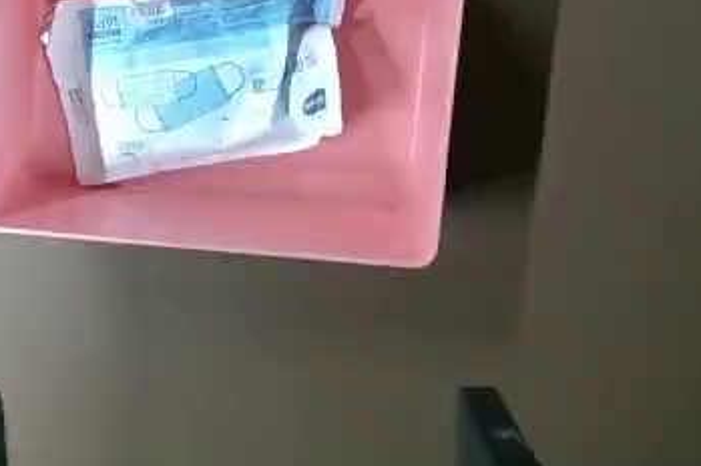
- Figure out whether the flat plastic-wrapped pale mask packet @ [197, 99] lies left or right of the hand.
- left
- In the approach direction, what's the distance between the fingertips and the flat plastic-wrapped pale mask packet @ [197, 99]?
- about 43.8 cm
